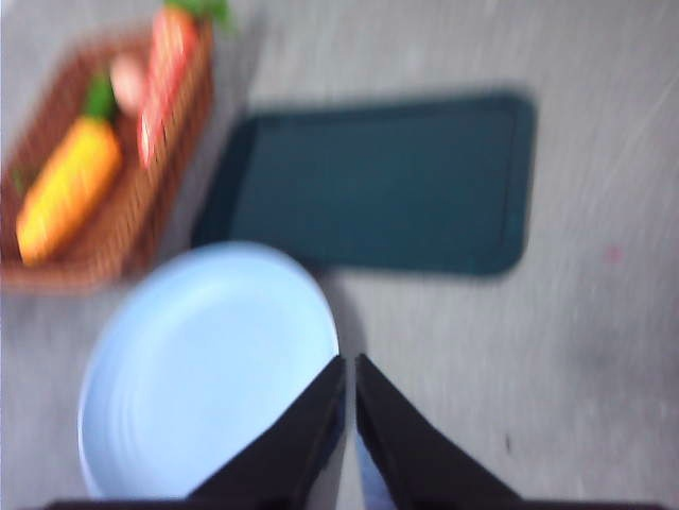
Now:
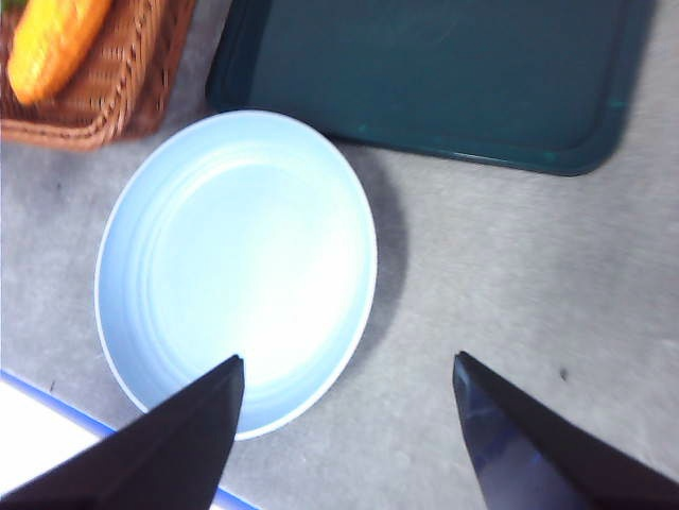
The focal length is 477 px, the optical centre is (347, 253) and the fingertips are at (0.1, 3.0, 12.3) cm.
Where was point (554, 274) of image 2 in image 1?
[488, 358]
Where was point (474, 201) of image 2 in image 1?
[417, 306]
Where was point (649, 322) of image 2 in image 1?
[570, 388]
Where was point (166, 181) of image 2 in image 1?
[151, 311]
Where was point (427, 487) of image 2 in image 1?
out of view
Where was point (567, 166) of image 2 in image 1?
[486, 269]
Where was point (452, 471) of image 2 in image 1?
out of view
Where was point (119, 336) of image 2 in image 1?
[98, 456]
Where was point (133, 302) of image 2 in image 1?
[114, 421]
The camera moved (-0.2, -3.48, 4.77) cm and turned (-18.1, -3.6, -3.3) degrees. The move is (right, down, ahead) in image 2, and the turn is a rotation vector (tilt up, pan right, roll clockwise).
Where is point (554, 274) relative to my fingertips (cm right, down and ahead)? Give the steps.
In image 1: (488, 358)
Lens distortion: small
Without the rotation = (488, 358) rotated by (18.1, 3.6, 3.3) degrees = (516, 215)
Disparity in y = 215 - 274 = -59 px
Pixels from centre = 215 - 253 = -38 px
Depth = (focal length * move down - pixels from centre * move ahead) / disparity = (477 * (-3.48) - (-38) * 4.77) / (-59) = (-1659.96 - (-181.26)) / (-59) = -1478.7 / (-59) = 25.1 cm
Right of the camera = (x - centre x) * depth / focal length = (554 - 347) * 25.1 / 477 = 10.9 cm
Down from the camera = (y - centre y) * depth / focal length = (274 - 253) * 25.1 / 477 = 1.1 cm
From the fingertips = (right, down, depth) - fingertips = (10.9, 1.1, 25.1) - (0.1, 3.0, 12.3) = (10.8, -1.9, 12.8) cm
If I closed now, would that point be between the fingertips? no
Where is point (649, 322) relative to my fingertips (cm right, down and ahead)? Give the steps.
In image 1: (570, 388)
Lens distortion: small
Without the rotation = (570, 388) rotated by (18.1, 3.6, 3.3) degrees = (594, 249)
Disparity in y = 249 - 322 = -73 px
Pixels from centre = 249 - 253 = -4 px
Depth = (focal length * move down - pixels from centre * move ahead) / disparity = (477 * (-3.48) - (-4) * 4.77) / (-73) = (-1659.96 - (-19.08)) / (-73) = -1640.88 / (-73) = 22.5 cm
Right of the camera ~ 14.1 cm
Down from the camera ~ 3.2 cm
From the fingertips = (right, down, depth) - fingertips = (14.1, 3.2, 22.5) - (0.1, 3.0, 12.3) = (14.0, 0.2, 10.2) cm
If I closed now, would that point be between the fingertips? no
